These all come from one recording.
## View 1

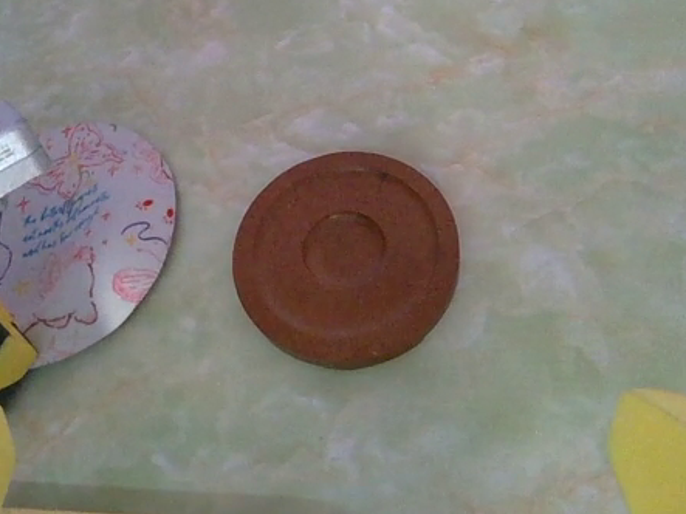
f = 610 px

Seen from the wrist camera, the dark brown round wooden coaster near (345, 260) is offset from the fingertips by 2.1 centimeters right.
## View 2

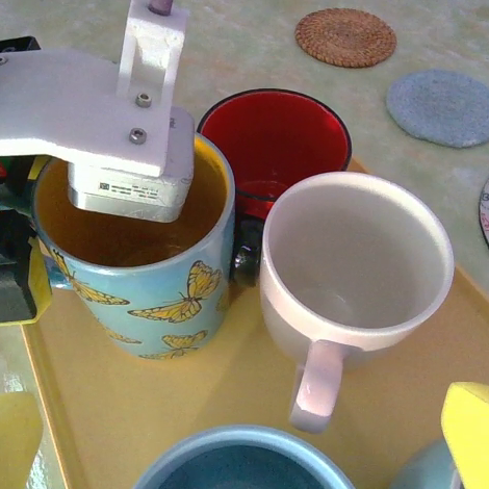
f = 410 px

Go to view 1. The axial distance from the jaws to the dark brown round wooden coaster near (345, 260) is 17.8 centimeters.
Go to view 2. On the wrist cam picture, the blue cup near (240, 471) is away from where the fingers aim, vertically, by 8.1 centimeters down.
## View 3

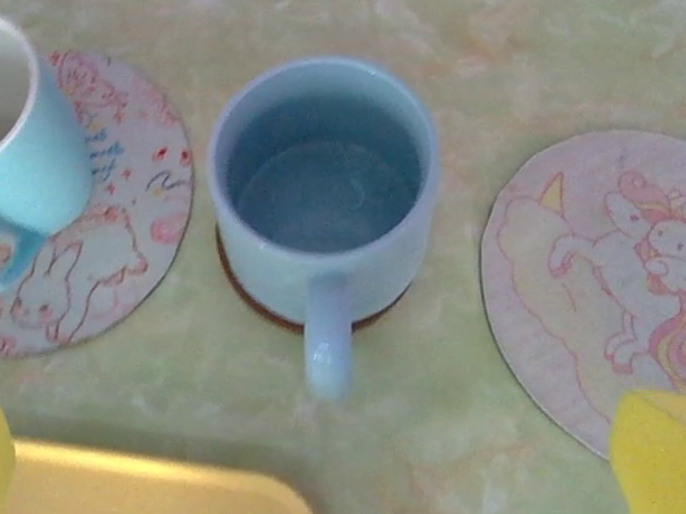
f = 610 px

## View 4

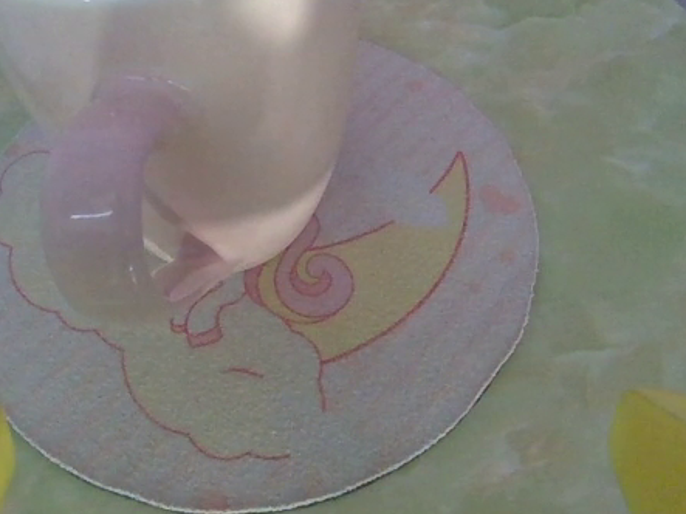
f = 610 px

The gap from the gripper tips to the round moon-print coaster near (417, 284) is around 8.6 centimeters.
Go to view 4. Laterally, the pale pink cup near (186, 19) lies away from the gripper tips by 1.9 centimeters left.
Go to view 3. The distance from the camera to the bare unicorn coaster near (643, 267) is 31.1 centimeters.
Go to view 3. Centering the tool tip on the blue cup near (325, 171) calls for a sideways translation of 1.2 centimeters right.
